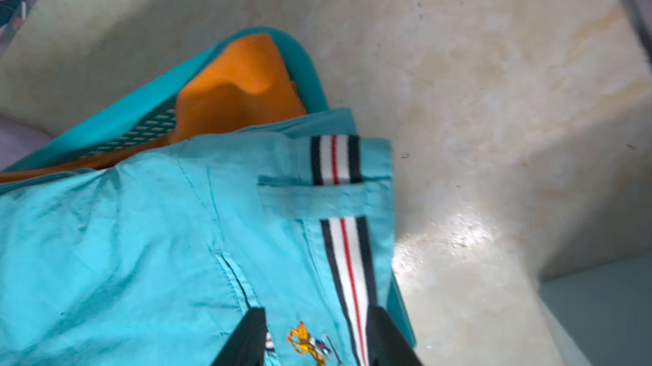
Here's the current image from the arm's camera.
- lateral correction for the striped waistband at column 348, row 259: right
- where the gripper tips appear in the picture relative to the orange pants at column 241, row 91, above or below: below
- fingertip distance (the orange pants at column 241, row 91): 4.2 inches
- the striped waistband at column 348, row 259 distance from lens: 4.6 inches
